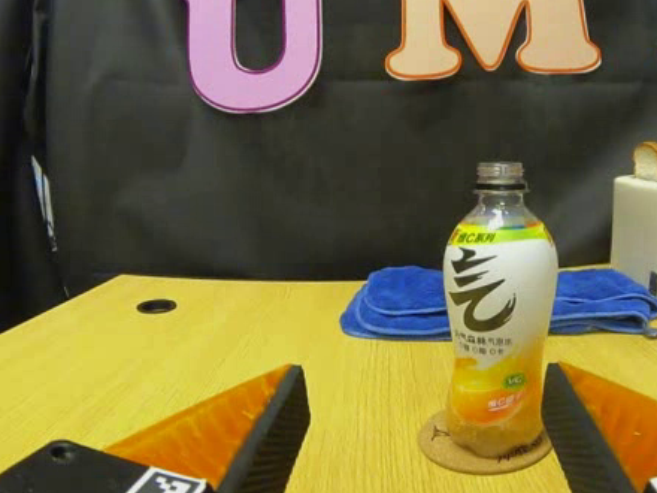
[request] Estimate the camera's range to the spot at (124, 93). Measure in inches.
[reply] 28.9 in.
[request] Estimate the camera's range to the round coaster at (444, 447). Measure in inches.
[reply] 11.5 in.
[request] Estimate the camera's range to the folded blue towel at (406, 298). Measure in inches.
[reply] 21.6 in.
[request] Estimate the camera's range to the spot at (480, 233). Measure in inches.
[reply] 9.1 in.
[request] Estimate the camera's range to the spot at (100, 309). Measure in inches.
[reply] 23.8 in.
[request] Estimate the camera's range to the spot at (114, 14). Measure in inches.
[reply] 27.6 in.
